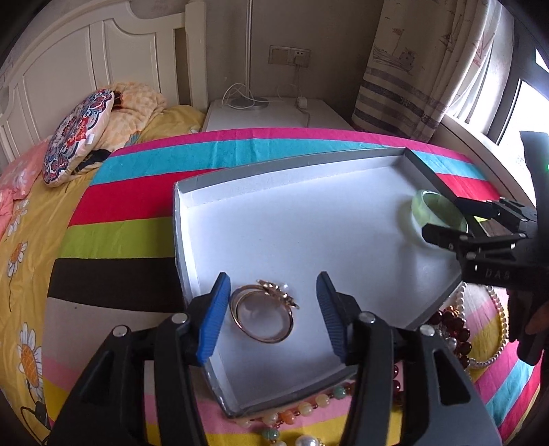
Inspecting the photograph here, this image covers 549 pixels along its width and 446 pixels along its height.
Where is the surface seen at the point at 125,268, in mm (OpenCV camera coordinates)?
(-123, 35, 142)

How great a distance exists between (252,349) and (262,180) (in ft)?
0.462

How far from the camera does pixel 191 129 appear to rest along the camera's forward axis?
0.613m

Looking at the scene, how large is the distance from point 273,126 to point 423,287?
0.603 m

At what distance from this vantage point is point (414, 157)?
230mm

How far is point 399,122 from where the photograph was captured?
0.602m

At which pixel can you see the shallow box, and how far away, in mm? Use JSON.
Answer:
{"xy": [192, 240], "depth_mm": 160}

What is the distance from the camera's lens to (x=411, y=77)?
0.480 metres

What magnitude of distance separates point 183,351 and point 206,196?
0.465ft

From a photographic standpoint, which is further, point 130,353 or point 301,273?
point 301,273

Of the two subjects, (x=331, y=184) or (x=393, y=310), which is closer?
(x=393, y=310)

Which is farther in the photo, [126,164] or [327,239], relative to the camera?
[126,164]

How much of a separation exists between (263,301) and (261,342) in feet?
0.093

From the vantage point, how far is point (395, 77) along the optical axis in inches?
19.81

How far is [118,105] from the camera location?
52.1 centimetres

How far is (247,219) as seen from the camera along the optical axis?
0.176m

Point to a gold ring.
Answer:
[262,314]

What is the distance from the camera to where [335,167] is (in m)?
0.216

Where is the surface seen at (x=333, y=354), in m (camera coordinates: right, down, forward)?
(0.038, 0.082, 0.114)
